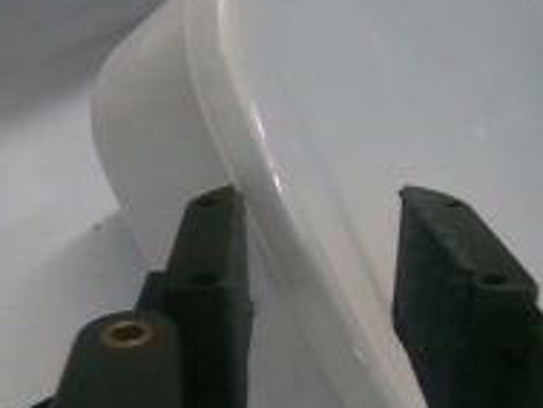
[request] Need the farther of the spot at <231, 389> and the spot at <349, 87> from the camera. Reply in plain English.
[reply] It's the spot at <349, 87>.
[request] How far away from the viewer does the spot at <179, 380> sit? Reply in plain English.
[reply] Looks like 6.6 cm.
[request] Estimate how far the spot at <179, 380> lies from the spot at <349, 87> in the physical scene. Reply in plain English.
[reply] Close to 8.9 cm.
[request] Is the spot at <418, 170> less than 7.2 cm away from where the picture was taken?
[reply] no
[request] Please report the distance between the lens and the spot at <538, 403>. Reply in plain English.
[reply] The depth is 7.1 cm.
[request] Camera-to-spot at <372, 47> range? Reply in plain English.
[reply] That's 14.9 cm.
